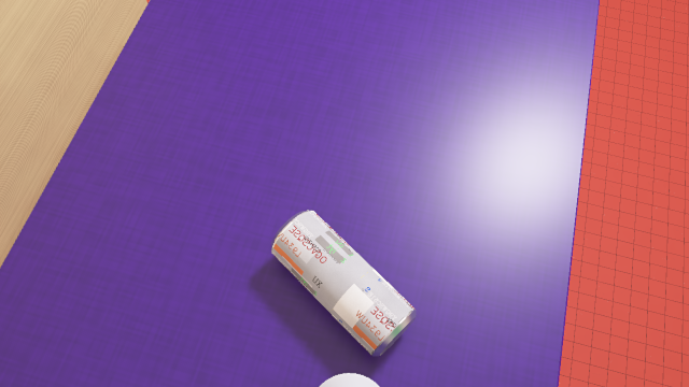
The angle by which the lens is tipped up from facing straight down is 25 degrees.
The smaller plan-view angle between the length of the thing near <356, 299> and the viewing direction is 46 degrees.
